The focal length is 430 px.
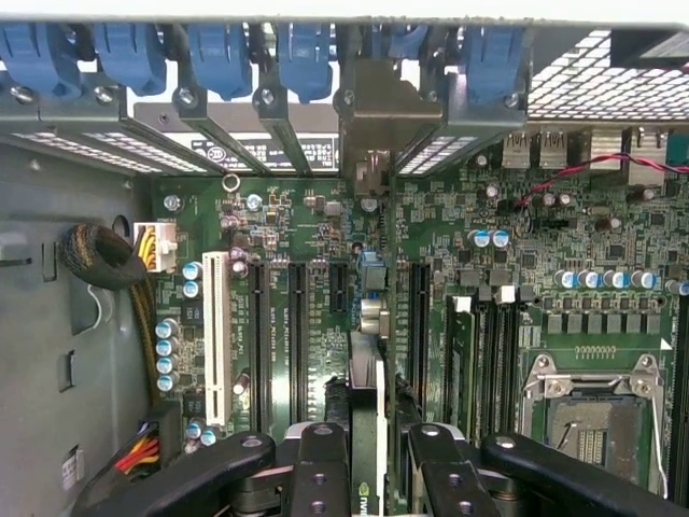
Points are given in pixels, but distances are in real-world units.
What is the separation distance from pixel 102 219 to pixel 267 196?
0.07 meters

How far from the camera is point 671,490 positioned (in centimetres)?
22.7

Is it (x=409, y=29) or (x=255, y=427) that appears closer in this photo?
(x=409, y=29)

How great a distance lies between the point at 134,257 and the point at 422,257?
13.5 centimetres

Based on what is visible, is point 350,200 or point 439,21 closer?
point 439,21

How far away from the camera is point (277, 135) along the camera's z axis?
0.13 metres

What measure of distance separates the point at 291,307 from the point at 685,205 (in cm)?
21.1

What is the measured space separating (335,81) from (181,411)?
185 mm

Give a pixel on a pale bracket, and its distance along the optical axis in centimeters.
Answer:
[377,108], 10.7 centimeters

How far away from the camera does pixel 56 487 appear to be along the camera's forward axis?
0.15 meters

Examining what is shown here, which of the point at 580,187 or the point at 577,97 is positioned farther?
the point at 580,187

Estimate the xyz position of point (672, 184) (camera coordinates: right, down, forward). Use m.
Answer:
(0.170, -0.041, 0.216)

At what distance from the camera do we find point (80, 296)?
0.17 metres

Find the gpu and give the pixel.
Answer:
[366,378]

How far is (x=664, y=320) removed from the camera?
222 mm

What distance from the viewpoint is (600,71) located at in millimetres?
125

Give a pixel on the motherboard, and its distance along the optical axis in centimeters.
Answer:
[268,225], 21.6 centimeters

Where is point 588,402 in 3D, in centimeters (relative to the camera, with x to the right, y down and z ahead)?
(13.0, 7.4, 22.3)

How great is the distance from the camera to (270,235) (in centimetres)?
21.6

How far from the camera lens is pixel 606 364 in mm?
222
